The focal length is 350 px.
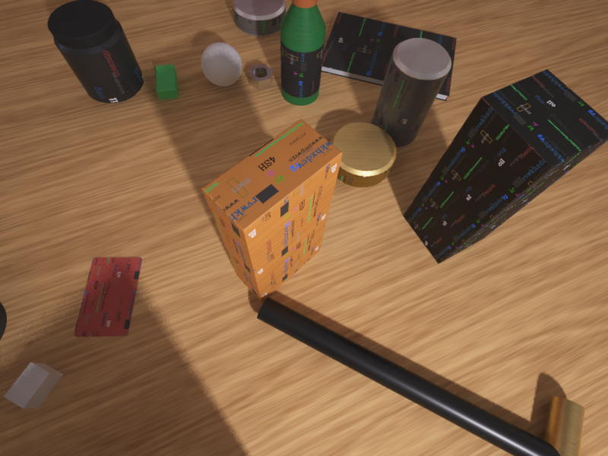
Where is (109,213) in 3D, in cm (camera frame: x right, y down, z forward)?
(-23.3, -1.7, 41.6)

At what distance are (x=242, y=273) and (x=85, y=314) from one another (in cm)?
17.7

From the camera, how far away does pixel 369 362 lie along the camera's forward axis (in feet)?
1.09

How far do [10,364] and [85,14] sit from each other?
1.309 feet

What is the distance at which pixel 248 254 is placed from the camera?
0.25 meters

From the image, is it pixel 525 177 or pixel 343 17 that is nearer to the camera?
pixel 525 177

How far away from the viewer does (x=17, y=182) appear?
428mm

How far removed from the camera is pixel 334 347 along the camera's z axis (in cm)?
33.8

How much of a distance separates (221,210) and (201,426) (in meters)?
0.23

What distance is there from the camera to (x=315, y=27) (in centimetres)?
40.9

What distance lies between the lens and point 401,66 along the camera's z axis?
0.38 m

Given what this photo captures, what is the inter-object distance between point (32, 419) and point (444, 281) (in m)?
0.44

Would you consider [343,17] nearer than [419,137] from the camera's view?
No

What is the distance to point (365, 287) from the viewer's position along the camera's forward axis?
391mm

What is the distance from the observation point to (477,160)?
28.9cm

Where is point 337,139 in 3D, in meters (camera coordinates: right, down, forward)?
(0.043, -0.112, 0.437)

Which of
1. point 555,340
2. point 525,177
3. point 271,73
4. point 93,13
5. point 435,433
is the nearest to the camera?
point 525,177
